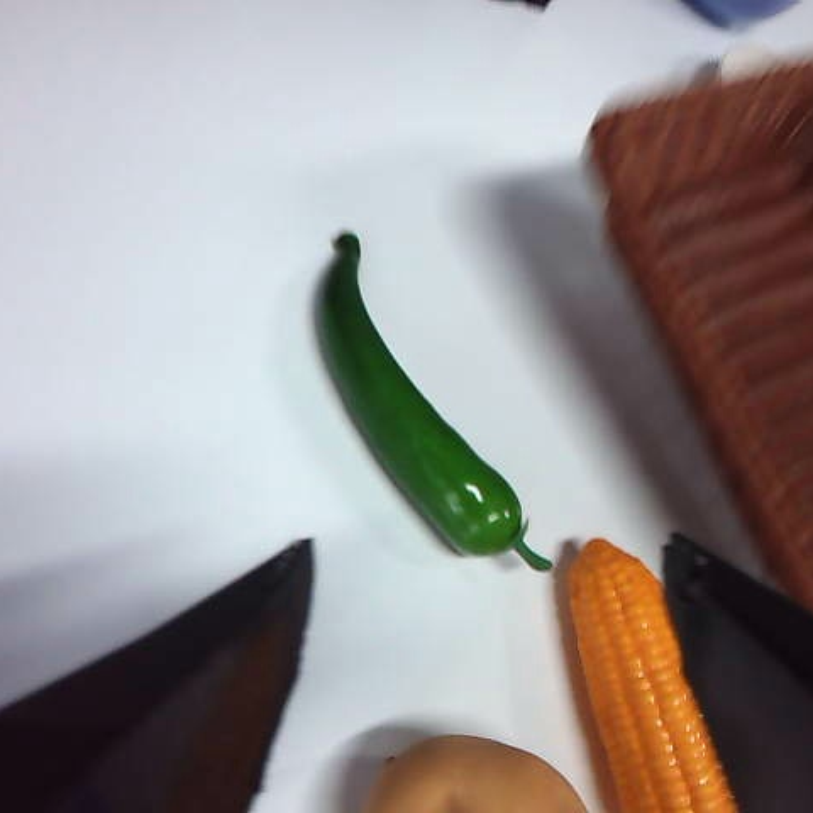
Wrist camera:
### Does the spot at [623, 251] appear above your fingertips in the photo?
Yes.

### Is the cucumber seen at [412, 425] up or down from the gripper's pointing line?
Down.

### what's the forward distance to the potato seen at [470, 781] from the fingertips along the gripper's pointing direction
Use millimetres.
53 millimetres.

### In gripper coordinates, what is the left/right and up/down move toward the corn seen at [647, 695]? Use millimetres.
57 millimetres to the right; 123 millimetres down.

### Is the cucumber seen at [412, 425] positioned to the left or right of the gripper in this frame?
Left.

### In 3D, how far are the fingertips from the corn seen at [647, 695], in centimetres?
17.5 centimetres.

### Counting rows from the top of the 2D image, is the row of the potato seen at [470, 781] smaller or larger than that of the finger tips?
Larger.

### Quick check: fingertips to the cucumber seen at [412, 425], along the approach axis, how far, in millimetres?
170 millimetres.

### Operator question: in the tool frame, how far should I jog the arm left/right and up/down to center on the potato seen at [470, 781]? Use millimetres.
6 millimetres to the left; 104 millimetres down.

